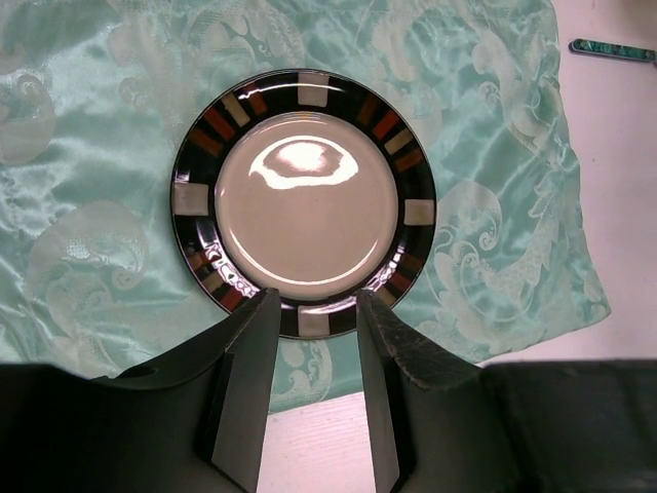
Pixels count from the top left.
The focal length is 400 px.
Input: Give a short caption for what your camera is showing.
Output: A dark-rimmed plate sits on a satiny green cloth beneath a robot's open gripper.
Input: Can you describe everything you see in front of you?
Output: I see a plate with a pale center and a dark rim decorated with cream, tan and reddish-brown blocks, resting on a shiny mint-green cloth with a swirling pattern. The cloth lies on a pale surface, and part of a slim object with a teal and black handle shows near the top right. My dark gripper fingers reach in from the bottom of the view.
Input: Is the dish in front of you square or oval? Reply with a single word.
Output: Round
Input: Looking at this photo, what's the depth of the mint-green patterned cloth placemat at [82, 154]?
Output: The camera is 12.0 in from the mint-green patterned cloth placemat at [82, 154].
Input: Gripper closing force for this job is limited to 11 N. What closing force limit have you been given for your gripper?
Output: My gripper closing force is limited to 11 N.
